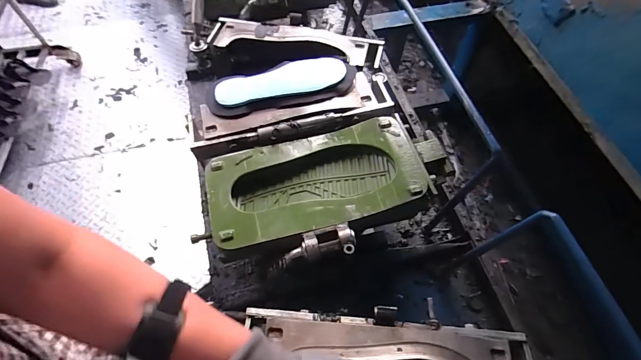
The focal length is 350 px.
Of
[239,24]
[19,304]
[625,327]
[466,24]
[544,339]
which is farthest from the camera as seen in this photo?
[466,24]

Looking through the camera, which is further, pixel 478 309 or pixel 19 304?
pixel 478 309

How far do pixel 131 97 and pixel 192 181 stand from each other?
611 millimetres

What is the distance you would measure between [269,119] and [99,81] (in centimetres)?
164.4

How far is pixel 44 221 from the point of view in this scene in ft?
0.94

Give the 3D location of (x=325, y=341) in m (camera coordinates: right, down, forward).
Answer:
(0.006, 0.207, 0.448)

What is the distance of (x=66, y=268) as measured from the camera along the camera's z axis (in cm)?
28.9

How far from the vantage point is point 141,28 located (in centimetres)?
200.3

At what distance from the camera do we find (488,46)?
1472mm

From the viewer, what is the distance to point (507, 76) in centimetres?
152.4

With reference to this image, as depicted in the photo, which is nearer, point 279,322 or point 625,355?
point 279,322

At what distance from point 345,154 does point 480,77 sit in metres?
1.31

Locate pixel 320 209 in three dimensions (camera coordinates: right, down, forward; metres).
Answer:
(0.000, 0.046, 0.538)

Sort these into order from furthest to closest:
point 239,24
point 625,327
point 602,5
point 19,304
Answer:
point 602,5 > point 239,24 > point 625,327 > point 19,304

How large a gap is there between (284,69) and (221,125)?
0.517 ft

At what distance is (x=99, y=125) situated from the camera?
1.66 metres

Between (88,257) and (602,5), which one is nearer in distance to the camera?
(88,257)

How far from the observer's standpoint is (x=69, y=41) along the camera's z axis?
197.3 centimetres

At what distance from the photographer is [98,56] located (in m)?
1.92

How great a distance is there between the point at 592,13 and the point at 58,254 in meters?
1.19

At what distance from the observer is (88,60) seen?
74.34 inches

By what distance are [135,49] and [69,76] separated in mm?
352

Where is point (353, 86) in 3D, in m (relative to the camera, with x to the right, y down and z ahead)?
(0.063, -0.179, 0.663)
